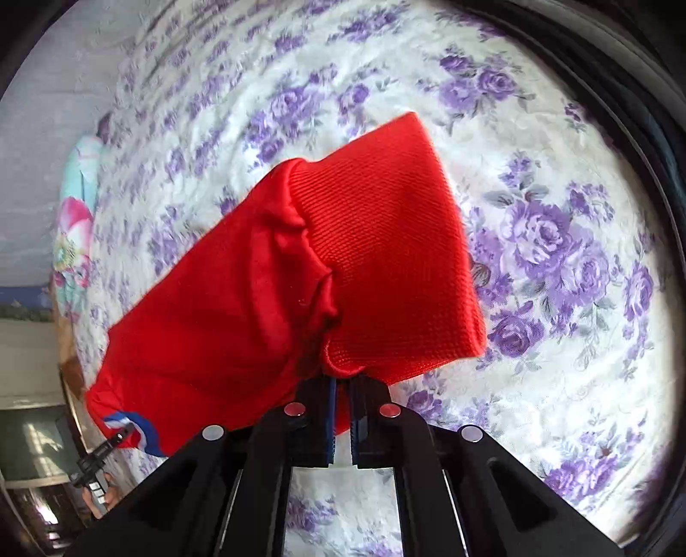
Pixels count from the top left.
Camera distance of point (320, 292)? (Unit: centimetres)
9.2
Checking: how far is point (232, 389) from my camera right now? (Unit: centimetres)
12.1
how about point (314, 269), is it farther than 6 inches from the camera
no
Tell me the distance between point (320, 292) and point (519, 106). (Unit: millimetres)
109
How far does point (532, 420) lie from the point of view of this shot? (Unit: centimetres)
6.3
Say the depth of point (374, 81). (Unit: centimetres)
9.6
